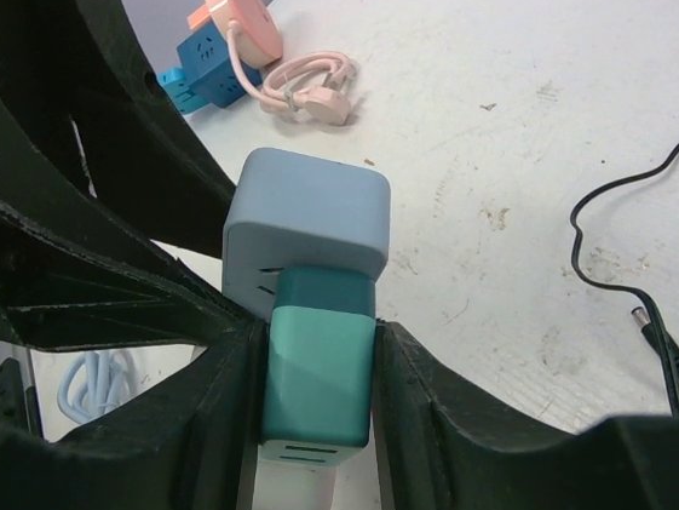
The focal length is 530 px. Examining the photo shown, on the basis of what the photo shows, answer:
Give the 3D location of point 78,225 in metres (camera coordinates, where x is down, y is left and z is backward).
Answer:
(-0.008, 0.068, -0.135)

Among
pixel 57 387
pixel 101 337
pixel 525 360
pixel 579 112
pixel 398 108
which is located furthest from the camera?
pixel 57 387

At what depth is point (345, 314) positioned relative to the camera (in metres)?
0.132

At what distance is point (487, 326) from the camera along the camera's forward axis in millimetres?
270

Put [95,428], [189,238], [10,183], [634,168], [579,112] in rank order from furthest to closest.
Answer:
[579,112] → [634,168] → [189,238] → [10,183] → [95,428]

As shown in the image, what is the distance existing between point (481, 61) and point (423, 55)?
0.208 ft

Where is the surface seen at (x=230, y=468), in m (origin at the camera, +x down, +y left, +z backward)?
(0.040, 0.021, -0.097)

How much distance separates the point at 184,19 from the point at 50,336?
609 millimetres

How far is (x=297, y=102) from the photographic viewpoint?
0.444 meters

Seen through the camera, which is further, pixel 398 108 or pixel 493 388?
pixel 398 108

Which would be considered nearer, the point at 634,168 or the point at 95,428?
the point at 95,428

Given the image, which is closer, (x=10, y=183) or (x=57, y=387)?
(x=10, y=183)

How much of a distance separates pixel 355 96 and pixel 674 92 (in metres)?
0.245

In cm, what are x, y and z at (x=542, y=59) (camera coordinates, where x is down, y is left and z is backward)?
(-13.0, -13.6, -35.6)

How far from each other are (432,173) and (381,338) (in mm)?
244

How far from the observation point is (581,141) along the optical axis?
0.990ft

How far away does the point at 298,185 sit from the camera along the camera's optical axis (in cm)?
13.6

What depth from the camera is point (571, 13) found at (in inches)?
14.40

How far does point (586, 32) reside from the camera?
1.142 feet

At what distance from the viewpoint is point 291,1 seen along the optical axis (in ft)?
2.172

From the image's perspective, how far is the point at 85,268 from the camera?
0.156m

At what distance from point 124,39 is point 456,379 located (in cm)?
13.7

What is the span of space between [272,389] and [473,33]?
377mm
